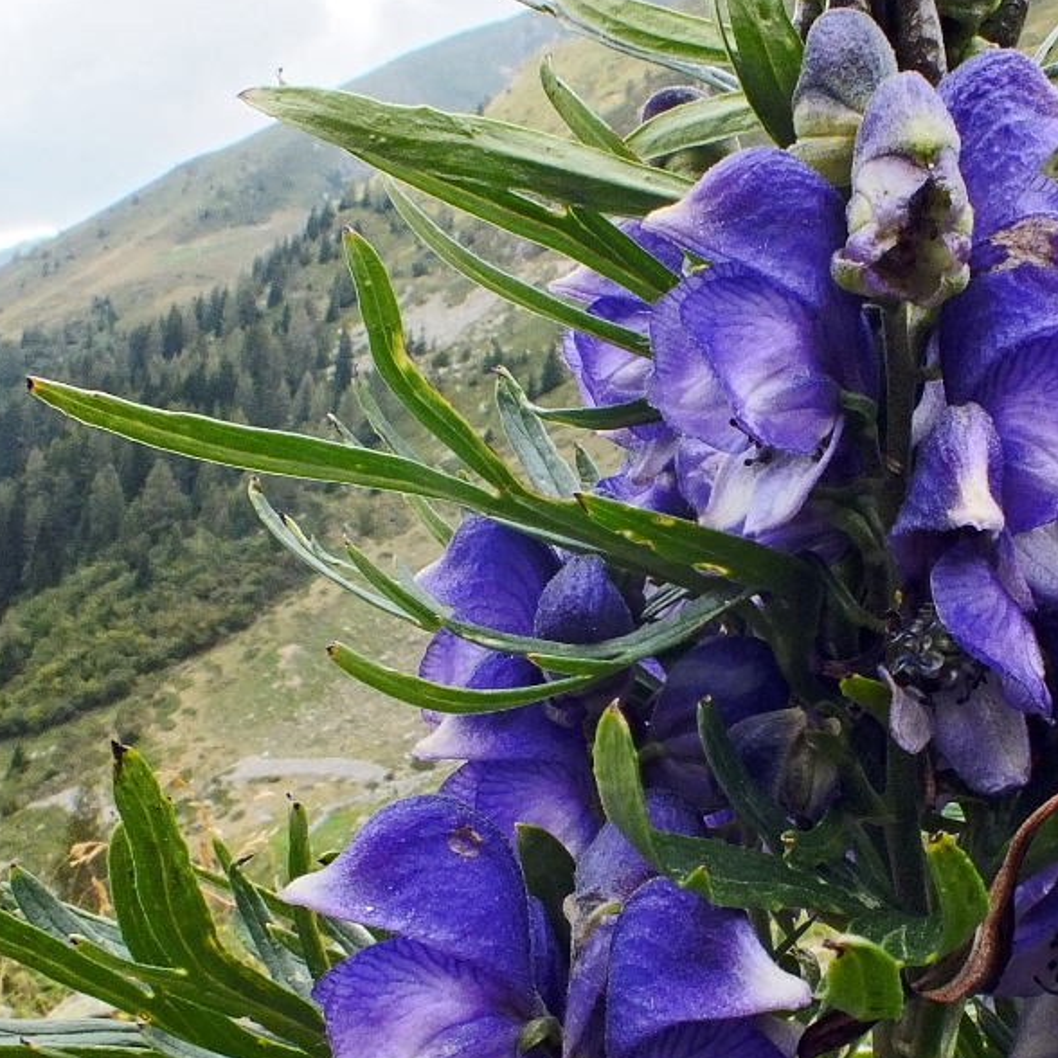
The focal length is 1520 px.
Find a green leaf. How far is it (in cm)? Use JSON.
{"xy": [474, 152], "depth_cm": 15.3}
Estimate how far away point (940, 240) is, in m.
0.146
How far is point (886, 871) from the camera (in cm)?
16.4
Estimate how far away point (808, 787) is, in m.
0.163
